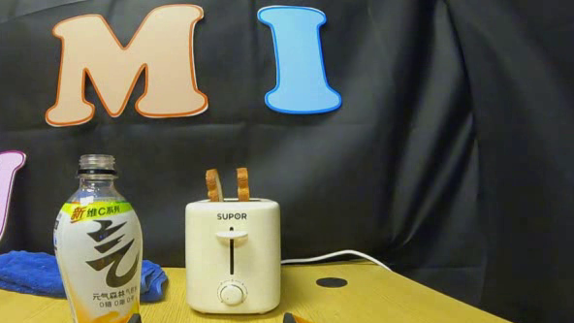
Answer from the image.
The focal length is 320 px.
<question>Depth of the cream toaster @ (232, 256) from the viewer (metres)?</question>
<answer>Estimated at 0.366 m.</answer>
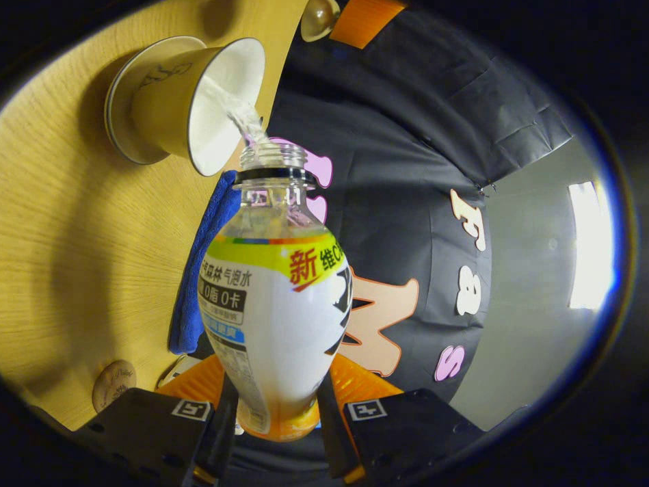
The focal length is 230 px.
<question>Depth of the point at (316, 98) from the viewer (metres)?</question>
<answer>Estimated at 0.660 m.</answer>
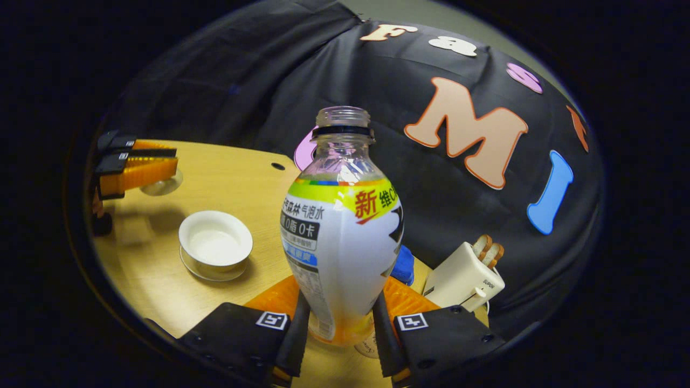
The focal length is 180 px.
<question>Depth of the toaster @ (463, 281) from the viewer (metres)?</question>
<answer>Estimated at 0.244 m.</answer>
